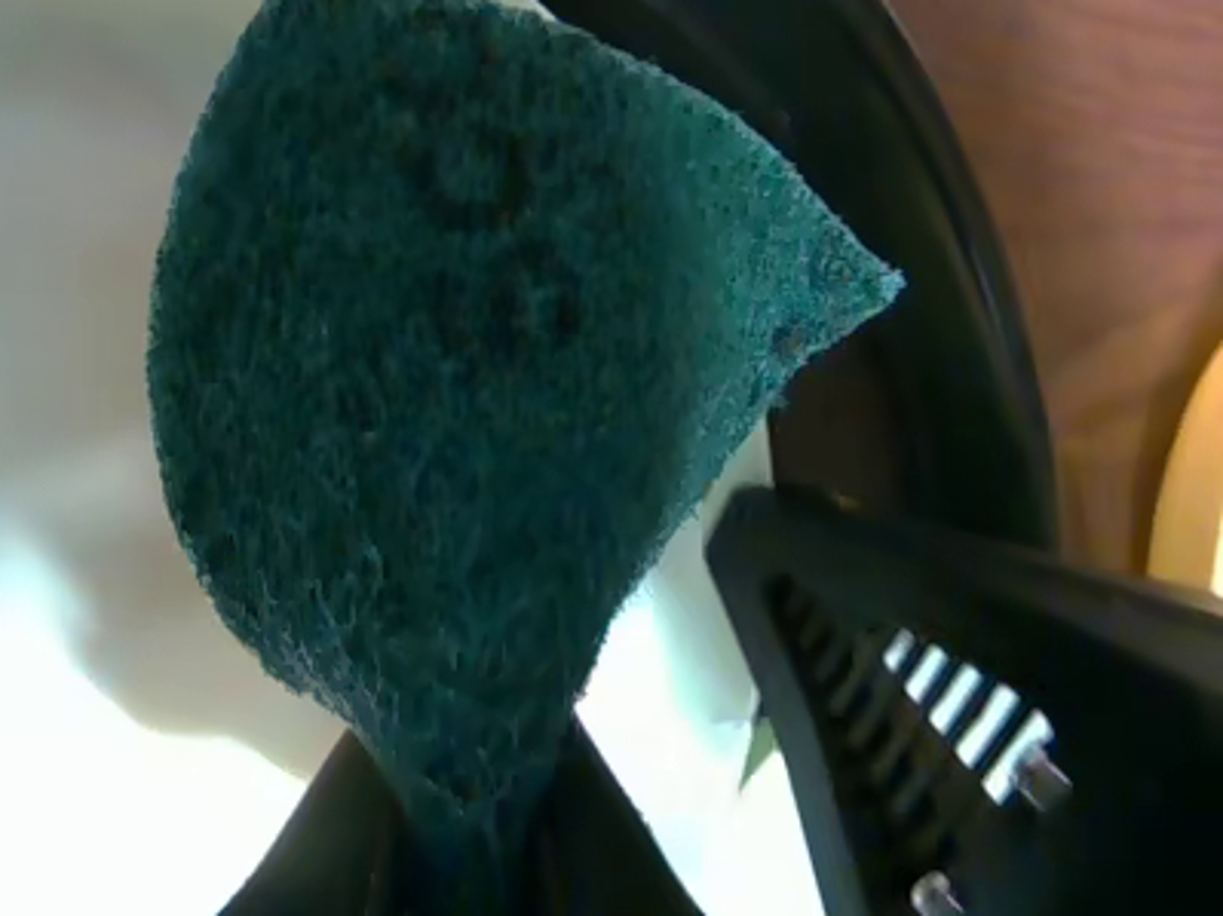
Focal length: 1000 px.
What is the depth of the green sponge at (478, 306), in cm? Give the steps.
Physical size ~ 5.6 cm
Edge pixels: (260, 654), (633, 60)
Size in pixels = sqrt((633 - 260)**2 + (654 - 60)**2) = 701 px
Distance from the camera = focal length * physical size / size in pixels = 1000 * 5.6 / 701 = 8.0 cm
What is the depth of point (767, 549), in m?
0.146
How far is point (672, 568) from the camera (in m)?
0.162
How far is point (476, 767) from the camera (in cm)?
7.1
